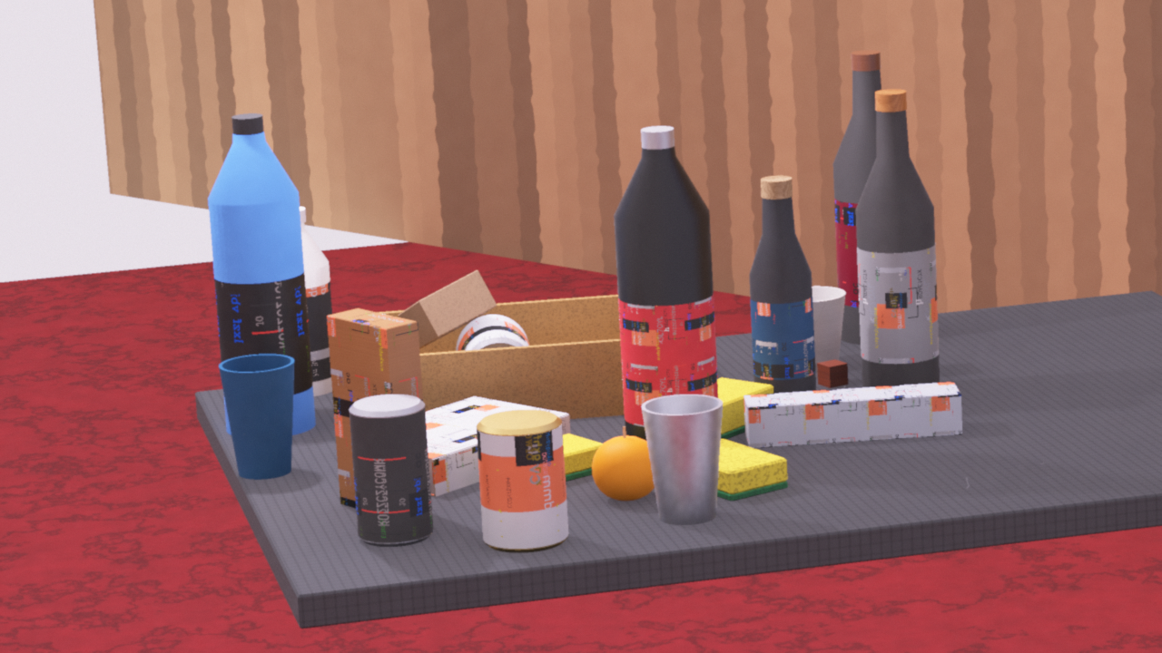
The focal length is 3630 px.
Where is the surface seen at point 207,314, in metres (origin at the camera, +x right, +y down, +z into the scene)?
(-0.784, -0.026, 7.625)

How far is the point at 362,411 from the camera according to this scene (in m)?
3.133

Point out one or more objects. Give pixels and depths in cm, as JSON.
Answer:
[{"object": "bottle", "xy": [896, 260], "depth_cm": 350.0}, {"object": "cube", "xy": [832, 374], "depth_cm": 360.4}]

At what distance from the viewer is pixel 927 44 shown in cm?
703.6

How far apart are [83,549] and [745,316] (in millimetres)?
1820

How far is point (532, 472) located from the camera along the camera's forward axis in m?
3.096

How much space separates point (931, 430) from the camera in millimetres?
3407

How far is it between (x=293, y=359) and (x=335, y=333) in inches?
6.24

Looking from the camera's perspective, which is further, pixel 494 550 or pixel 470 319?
pixel 470 319

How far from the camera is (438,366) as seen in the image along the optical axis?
11.551 ft

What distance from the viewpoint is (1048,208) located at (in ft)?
22.660

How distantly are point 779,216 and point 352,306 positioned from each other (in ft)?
13.823

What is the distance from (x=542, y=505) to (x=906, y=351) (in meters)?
0.557

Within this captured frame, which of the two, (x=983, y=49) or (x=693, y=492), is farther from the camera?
(x=983, y=49)

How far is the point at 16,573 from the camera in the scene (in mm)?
5864

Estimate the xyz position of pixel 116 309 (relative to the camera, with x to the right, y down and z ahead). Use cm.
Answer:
(-98.6, -3.6, 771.5)

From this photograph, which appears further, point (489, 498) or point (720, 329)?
point (720, 329)

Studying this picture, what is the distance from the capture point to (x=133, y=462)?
21.317 ft
